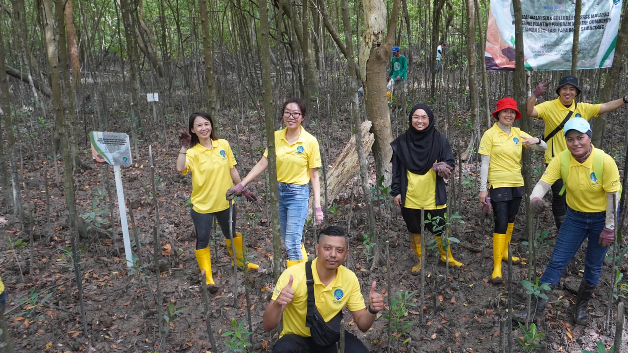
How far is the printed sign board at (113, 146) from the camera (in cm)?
342.4
